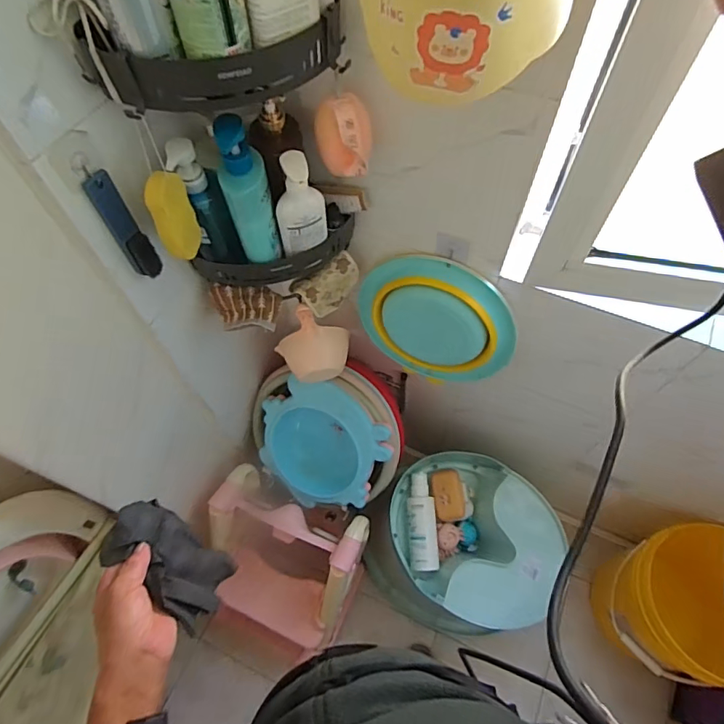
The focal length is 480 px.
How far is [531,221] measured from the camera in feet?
2.654

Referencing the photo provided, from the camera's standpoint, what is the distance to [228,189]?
24.63 inches

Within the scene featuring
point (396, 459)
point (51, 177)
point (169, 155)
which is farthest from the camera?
point (396, 459)

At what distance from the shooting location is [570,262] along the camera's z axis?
0.682 m

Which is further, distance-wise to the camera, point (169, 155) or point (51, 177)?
point (169, 155)

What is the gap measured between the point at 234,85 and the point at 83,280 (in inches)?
12.84

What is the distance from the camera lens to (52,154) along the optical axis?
0.513 m

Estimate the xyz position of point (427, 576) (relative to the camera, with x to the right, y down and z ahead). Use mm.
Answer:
(161, 527, 1169)

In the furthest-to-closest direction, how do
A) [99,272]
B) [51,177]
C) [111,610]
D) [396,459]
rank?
[396,459] → [99,272] → [51,177] → [111,610]

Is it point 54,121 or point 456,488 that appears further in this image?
point 456,488

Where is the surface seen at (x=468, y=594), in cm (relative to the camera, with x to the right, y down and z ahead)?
(25.3, 55.3, 113.0)

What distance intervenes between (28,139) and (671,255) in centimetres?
74.3

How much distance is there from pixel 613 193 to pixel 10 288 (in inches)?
28.10

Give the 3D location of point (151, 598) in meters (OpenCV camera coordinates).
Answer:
(-0.215, 0.241, 0.486)

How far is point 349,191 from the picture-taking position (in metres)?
0.741

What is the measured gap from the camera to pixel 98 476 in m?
0.791

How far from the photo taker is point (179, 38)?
0.481 m

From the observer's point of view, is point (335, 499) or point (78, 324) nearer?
point (78, 324)

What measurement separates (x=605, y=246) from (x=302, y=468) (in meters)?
0.848

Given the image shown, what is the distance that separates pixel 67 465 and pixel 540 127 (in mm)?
798

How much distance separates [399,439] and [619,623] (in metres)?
0.731

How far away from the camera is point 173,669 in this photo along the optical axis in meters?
1.307

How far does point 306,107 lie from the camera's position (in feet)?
2.230
